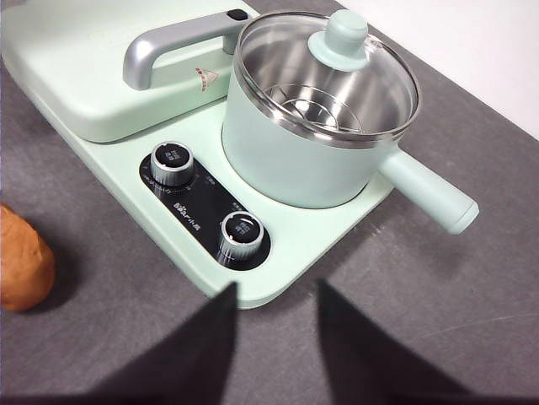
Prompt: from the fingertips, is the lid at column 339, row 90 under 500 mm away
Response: yes

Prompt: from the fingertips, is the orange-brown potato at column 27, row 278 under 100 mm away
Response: no

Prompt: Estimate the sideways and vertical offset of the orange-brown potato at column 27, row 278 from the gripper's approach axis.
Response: left 170 mm; down 70 mm

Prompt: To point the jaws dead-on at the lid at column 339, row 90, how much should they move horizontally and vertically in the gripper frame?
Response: right 60 mm; up 40 mm

